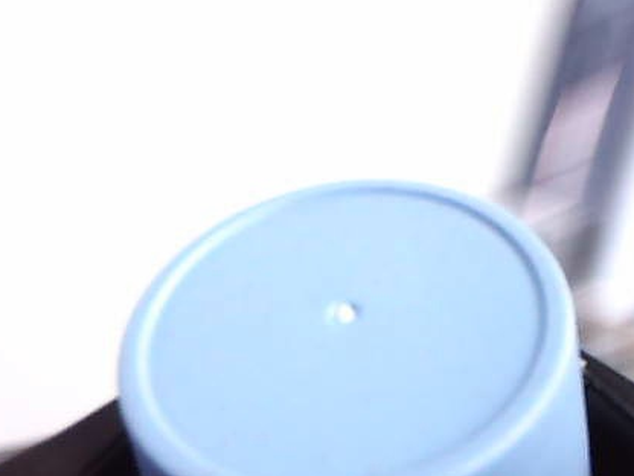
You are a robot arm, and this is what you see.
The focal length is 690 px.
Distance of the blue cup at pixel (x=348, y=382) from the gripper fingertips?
The blue cup at pixel (x=348, y=382) is located 2.0 inches from the end effector's fingertips.

